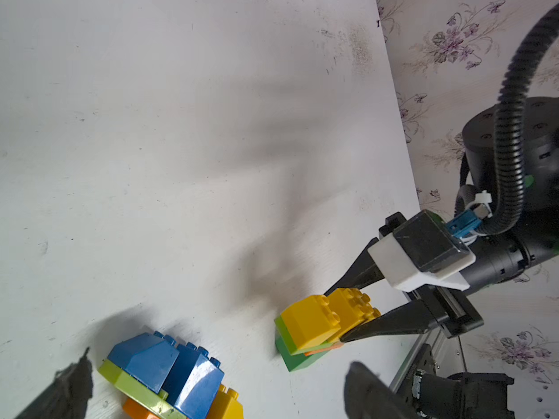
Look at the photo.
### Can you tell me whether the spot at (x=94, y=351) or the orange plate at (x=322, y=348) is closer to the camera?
Looks like the spot at (x=94, y=351).

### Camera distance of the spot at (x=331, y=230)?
17.9 inches or so.

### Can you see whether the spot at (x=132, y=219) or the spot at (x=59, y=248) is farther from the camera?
The spot at (x=132, y=219) is the farther one.

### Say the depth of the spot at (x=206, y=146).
About 11.4 inches from the camera.

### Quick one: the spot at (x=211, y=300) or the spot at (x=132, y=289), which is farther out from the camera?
The spot at (x=211, y=300) is the more distant one.

